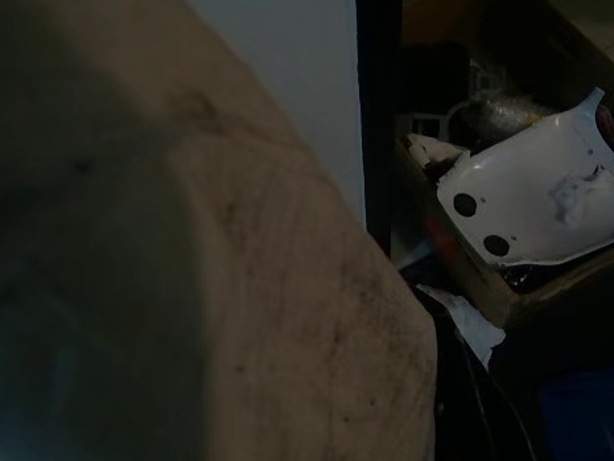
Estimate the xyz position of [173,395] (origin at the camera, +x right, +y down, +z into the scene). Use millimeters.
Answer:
(-16, 20, 65)

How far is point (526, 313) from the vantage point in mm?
698

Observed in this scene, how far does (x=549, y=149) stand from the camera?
2.387 feet

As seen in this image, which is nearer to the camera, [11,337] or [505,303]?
[11,337]

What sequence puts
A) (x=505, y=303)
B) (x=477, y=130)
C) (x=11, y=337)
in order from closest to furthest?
(x=11, y=337)
(x=505, y=303)
(x=477, y=130)

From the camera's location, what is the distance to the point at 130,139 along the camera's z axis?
0.071 m

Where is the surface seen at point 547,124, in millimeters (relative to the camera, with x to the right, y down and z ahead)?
(337, -148, 737)

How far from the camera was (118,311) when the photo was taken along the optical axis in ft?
0.201

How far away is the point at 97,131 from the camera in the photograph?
6.8 cm

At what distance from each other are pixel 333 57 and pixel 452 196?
36.7 centimetres

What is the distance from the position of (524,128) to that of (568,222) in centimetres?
16.1

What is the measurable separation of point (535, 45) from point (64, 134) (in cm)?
90.8

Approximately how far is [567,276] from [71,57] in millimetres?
645

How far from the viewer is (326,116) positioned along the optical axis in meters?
0.410

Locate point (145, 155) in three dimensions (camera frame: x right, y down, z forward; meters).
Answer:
(-0.021, -0.010, 0.071)

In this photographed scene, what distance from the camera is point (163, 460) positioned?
2.56 inches

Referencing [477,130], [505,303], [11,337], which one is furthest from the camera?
[477,130]

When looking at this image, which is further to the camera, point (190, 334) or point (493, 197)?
point (493, 197)

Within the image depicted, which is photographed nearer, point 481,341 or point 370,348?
point 370,348

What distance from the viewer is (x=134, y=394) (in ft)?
0.203

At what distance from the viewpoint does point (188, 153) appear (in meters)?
0.075

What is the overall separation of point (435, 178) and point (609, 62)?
0.915 ft

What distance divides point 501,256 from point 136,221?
2.052 feet
